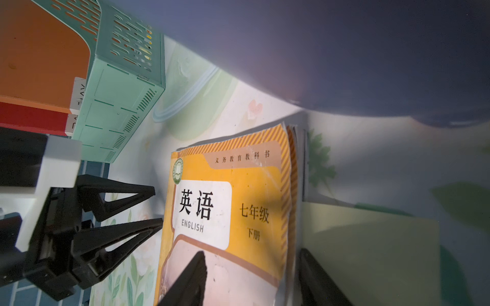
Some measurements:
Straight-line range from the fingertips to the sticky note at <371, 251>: 2.5 inches.
